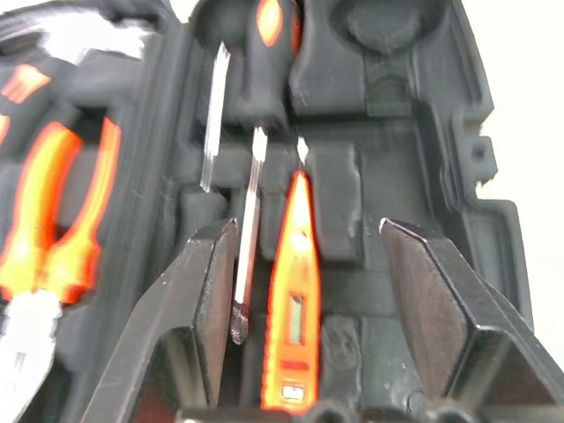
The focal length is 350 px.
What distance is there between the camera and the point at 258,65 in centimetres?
17.0

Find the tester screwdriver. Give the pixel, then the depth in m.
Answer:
(293, 292), 0.122 m

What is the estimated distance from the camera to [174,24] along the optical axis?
188 millimetres

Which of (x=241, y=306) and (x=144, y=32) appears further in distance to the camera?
(x=144, y=32)

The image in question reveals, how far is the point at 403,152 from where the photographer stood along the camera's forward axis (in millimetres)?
156

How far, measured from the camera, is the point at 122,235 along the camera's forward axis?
0.468 ft

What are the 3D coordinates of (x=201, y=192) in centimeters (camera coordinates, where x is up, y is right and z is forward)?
(0.9, -3.4, 15.1)

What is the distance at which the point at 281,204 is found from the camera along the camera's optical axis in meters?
0.146

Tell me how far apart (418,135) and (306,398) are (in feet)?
0.387

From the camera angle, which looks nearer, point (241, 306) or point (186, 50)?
point (241, 306)

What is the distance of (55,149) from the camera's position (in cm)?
17.0

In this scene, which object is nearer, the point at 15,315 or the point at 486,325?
the point at 486,325

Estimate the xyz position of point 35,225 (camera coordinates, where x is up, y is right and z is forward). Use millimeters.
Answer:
(-5, -107, 152)

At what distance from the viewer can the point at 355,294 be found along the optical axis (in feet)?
0.450

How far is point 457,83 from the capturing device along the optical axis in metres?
0.150

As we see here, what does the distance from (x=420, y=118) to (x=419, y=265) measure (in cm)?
8.0

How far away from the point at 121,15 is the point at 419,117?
0.178m

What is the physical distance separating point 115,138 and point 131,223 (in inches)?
1.86
